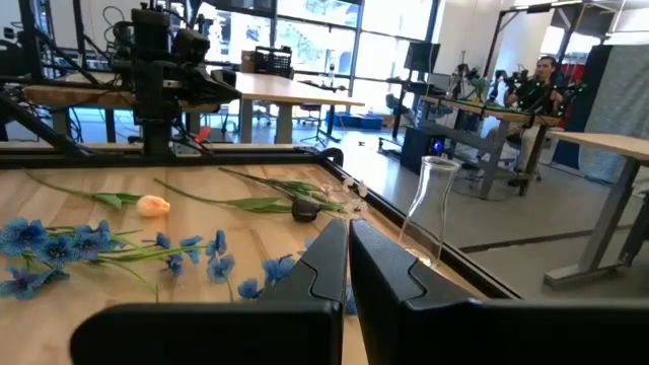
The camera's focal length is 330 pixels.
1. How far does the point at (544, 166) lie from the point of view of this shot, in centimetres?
462.3 cm
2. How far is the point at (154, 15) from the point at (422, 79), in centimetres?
377.6 cm
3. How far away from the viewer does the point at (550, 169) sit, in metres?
4.474 m
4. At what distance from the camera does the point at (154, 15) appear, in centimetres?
53.0 cm
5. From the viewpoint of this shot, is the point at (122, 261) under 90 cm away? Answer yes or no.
yes
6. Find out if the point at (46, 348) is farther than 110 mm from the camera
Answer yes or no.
yes
